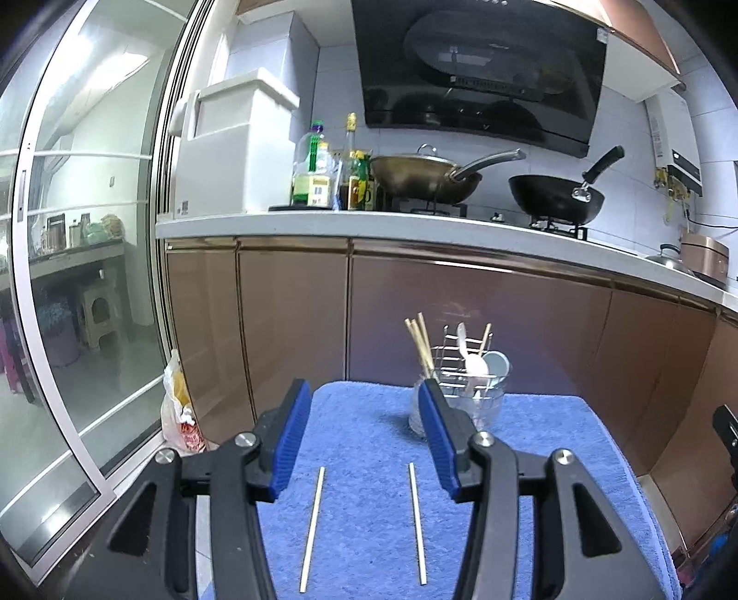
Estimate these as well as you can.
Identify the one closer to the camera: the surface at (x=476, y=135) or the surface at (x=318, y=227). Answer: the surface at (x=318, y=227)
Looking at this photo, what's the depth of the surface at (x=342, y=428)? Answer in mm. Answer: approx. 442 mm
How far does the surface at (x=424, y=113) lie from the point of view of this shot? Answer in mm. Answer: approx. 814 mm
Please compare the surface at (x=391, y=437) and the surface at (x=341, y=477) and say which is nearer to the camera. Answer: the surface at (x=341, y=477)
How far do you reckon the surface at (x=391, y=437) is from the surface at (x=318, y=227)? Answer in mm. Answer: approx. 390 mm
